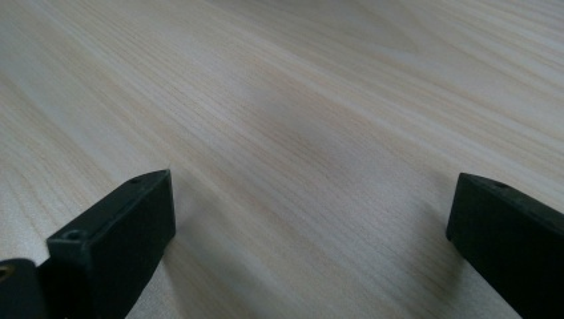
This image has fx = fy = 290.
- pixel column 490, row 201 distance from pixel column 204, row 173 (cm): 8.8
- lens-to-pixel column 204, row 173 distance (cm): 10.8
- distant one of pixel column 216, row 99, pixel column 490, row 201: pixel column 216, row 99
